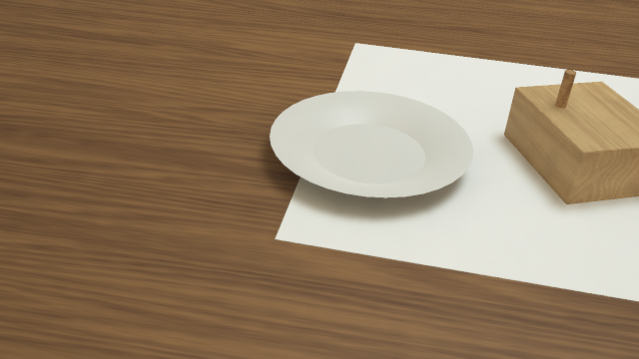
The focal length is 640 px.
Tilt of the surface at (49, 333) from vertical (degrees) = 90 deg
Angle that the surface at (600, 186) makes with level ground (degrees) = 90 deg
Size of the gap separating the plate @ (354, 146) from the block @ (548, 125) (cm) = 4 centimeters
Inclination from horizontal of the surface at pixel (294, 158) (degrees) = 19 deg
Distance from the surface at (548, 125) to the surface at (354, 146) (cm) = 14 centimeters
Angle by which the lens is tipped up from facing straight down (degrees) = 55 deg
